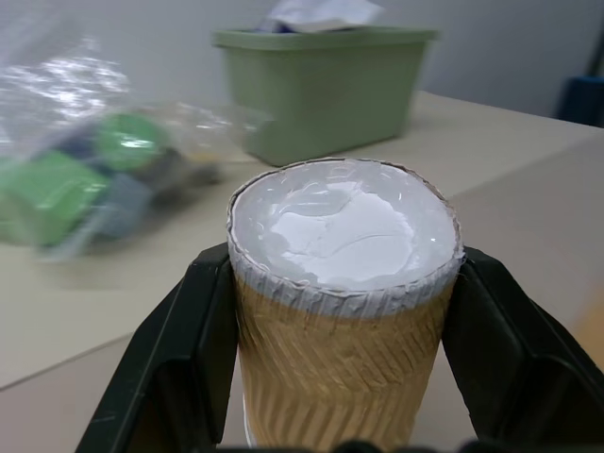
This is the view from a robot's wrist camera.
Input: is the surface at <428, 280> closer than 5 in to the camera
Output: yep
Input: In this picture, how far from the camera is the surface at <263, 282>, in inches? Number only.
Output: 2.7
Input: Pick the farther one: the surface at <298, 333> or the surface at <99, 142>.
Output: surface at <99, 142>
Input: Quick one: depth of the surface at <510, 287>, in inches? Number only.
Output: 2.8
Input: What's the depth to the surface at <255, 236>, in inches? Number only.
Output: 3.1
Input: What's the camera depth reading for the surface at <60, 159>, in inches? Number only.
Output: 10.8
